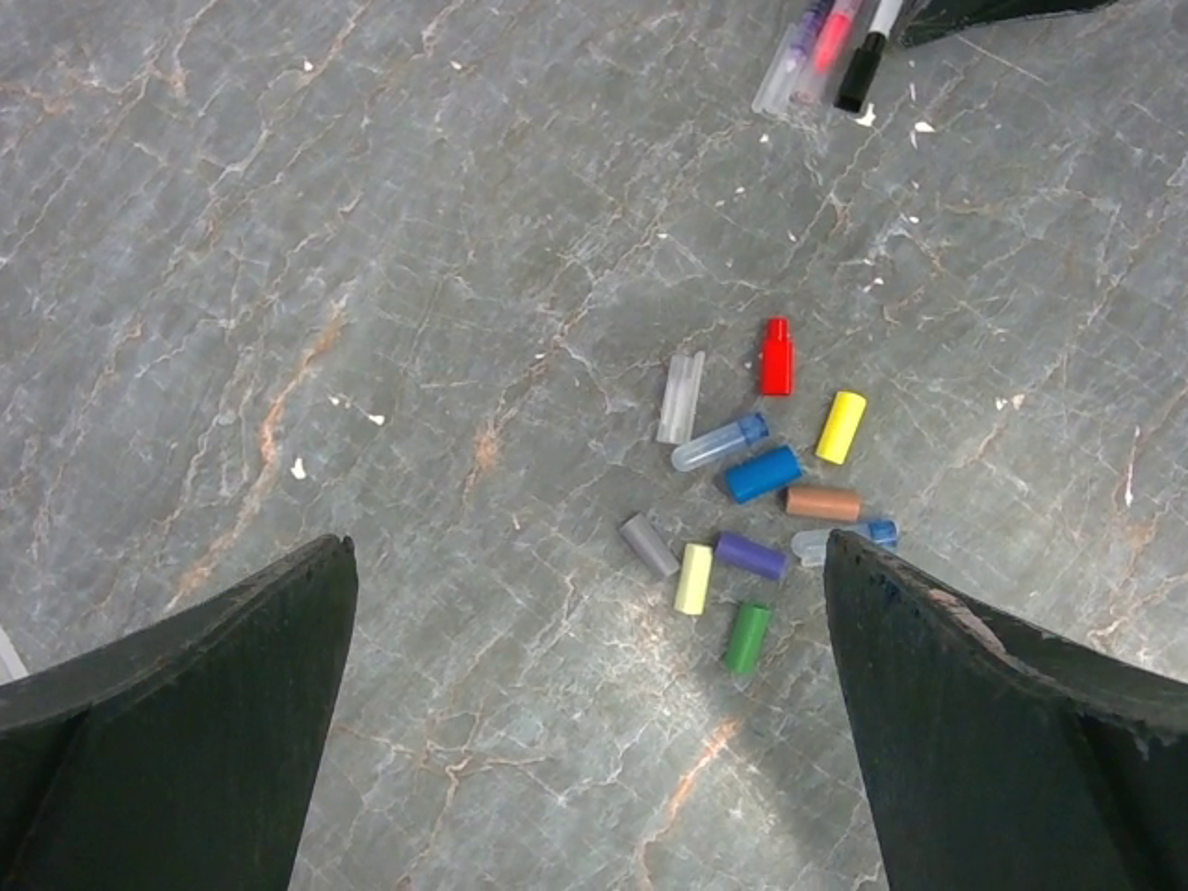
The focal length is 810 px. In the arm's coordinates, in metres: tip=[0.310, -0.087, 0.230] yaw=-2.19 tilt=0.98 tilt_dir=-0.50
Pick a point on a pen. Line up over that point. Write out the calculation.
Pen: pixel (865, 56)
Going straight down, the gripper lands at: (682, 530)
Error right in the picture ≈ 0.087 m
Error up in the picture ≈ 0.207 m
Picture right, in the arm's axes = (cos(yaw), sin(yaw)) = (cos(-2.19), sin(-2.19)) = (-0.580, -0.814)
Picture up, in the arm's axes = (-sin(yaw), cos(yaw)) = (0.814, -0.580)
Move = error right · picture right + error up · picture up = 0.087 · (-0.580, -0.814) + 0.207 · (0.814, -0.580) = (0.118, -0.191) m
Goal = tip + move = (0.310, -0.087) + (0.118, -0.191) = (0.428, -0.278) m
Length of the move = √(0.118² + (-0.191)²) = 0.225 m
Lined up to begin with (within 0.02 m)? 0.225 ≥ 0.02, so no
